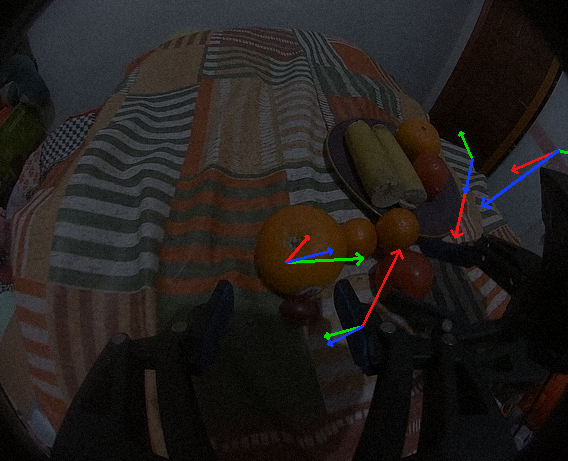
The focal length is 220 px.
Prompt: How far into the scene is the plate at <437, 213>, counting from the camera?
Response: 0.213 m

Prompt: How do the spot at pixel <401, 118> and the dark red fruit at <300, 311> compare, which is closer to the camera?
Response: The dark red fruit at <300, 311>

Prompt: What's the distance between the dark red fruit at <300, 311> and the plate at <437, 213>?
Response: 0.201 m

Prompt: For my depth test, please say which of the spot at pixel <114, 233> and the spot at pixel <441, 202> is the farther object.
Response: The spot at pixel <441, 202>

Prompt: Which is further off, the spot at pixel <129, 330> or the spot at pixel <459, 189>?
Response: The spot at pixel <459, 189>

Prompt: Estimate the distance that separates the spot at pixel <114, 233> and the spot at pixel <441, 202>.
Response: 0.351 m

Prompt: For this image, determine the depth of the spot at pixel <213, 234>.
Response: 0.166 m

